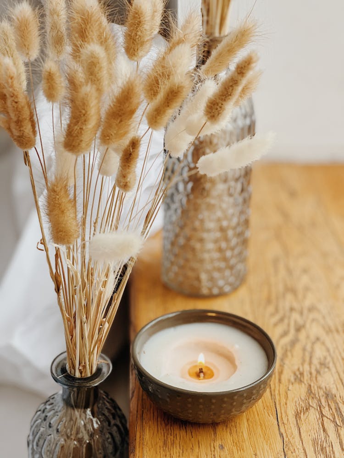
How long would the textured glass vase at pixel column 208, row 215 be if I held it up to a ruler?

Estimated 24.8 cm.

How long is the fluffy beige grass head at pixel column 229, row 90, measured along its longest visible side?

Probably 5.2 cm.

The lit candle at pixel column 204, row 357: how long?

Roughly 10.1 cm at its longest.

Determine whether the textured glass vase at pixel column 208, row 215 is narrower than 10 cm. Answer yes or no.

Yes.

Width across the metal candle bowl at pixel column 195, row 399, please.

roughly 10.1 cm

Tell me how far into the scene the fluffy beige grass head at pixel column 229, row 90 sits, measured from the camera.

I'd say 49.1 cm.

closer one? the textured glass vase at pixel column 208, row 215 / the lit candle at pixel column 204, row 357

That would be the lit candle.

